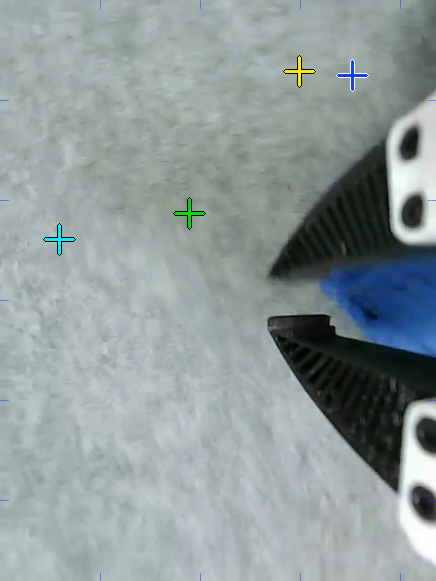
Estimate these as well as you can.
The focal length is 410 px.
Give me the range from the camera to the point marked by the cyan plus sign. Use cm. 19.0 centimeters
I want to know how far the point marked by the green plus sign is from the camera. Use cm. 17.5 centimeters
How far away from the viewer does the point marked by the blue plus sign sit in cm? 15.7 centimeters
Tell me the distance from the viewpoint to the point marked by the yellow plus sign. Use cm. 16.3 centimeters
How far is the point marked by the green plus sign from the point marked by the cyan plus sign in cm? 6.3 centimeters
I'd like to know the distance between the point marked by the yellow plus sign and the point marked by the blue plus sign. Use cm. 2.1 centimeters
